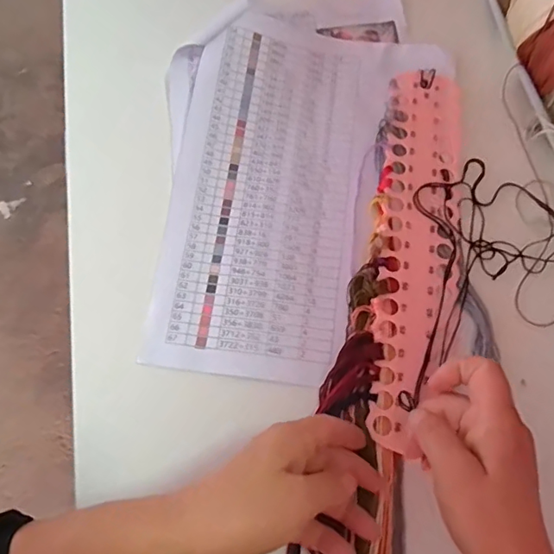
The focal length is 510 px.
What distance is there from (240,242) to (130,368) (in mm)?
117

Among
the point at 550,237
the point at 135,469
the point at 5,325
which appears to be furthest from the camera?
the point at 5,325

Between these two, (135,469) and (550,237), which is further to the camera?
(550,237)

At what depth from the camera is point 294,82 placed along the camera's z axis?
42.1 centimetres

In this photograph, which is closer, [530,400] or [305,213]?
[530,400]

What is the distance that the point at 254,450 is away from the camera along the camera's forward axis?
0.854 ft

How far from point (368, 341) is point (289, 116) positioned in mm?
193

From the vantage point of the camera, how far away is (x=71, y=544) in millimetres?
225

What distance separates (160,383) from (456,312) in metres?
0.208

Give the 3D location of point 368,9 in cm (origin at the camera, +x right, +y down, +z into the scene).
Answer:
(8.0, -23.3, 44.8)

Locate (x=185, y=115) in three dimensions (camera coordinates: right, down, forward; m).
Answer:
(-0.072, -0.129, 0.408)

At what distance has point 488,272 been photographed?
0.363m

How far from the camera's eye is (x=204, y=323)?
1.171 feet

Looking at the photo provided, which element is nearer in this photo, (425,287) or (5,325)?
(425,287)

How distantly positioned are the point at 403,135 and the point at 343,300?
14.1 centimetres

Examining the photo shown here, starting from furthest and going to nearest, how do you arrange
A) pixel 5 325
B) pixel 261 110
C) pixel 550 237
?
pixel 5 325 > pixel 261 110 > pixel 550 237

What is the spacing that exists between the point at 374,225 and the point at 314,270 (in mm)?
54

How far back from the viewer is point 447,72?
1.382 ft

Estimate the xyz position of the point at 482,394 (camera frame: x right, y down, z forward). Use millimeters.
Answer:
(108, 62, 270)

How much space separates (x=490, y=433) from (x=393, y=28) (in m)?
0.350

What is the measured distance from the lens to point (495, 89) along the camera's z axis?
0.417 metres

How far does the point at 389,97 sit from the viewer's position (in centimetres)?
40.9

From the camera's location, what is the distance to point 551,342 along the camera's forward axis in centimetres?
34.6
